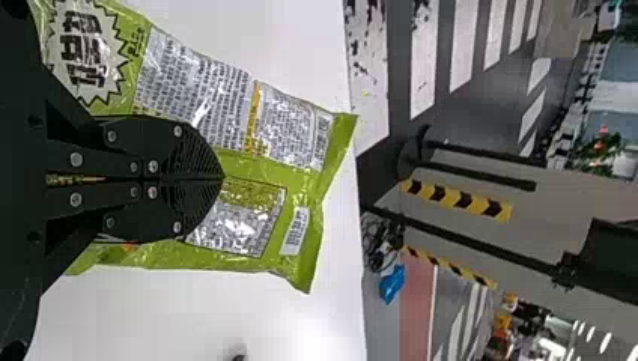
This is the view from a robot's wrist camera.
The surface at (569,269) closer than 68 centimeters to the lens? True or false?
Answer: false
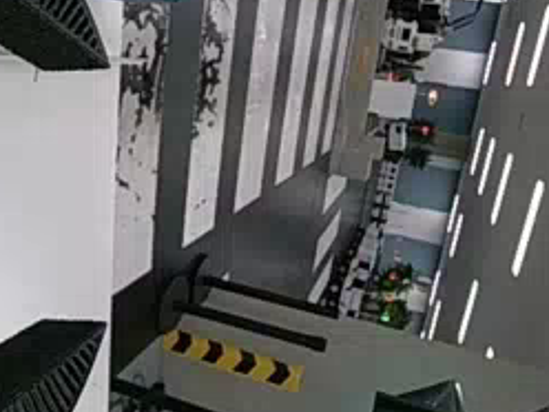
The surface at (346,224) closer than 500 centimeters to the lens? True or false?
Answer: false
